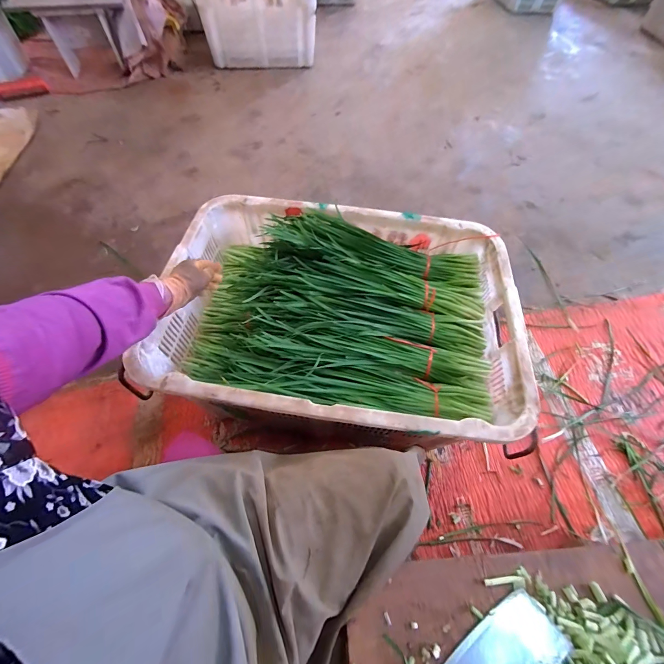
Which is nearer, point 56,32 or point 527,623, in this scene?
point 527,623

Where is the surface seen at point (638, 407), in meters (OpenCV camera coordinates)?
(0.835, 0.206, 0.857)

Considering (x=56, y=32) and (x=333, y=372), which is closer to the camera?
(x=333, y=372)

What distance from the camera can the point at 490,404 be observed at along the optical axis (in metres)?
0.576

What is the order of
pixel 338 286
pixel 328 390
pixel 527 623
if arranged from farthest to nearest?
pixel 338 286 → pixel 328 390 → pixel 527 623

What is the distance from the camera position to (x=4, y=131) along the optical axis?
153.4cm

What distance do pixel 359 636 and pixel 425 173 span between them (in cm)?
152.2

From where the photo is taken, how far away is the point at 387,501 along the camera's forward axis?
398mm

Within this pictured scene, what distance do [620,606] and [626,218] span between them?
143.8 centimetres

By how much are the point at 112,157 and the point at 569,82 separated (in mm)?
2587

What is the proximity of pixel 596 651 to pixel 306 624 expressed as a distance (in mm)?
335

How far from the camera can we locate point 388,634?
37.8cm

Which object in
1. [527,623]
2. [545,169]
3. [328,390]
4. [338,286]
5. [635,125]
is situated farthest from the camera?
[635,125]

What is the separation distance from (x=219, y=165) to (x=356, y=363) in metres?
1.217

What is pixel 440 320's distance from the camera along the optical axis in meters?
0.656

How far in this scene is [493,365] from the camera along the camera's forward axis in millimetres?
606

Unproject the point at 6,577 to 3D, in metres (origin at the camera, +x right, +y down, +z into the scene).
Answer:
(-0.166, 0.125, 0.161)

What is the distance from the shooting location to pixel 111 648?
0.165 meters

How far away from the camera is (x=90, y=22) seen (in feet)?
5.476

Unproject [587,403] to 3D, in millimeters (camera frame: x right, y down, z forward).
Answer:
(697, 195, 858)

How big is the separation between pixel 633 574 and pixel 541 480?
36.5 centimetres

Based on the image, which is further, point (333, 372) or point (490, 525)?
point (490, 525)

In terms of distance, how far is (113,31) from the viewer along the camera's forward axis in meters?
1.697
